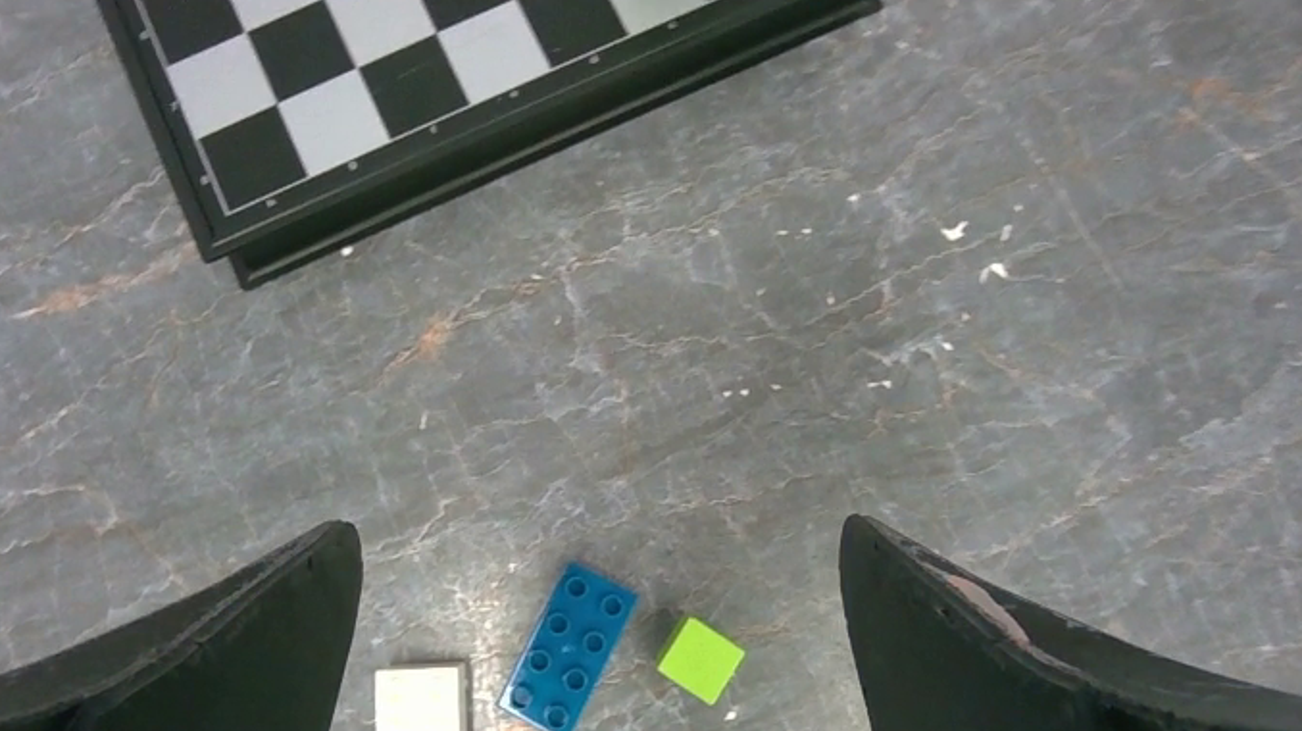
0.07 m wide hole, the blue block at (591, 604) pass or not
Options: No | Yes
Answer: Yes
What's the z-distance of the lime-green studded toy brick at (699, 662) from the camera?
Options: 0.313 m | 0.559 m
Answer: 0.313 m
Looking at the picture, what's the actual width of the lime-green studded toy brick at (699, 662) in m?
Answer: 0.027 m
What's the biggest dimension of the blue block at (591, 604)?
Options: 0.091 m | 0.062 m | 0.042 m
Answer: 0.062 m
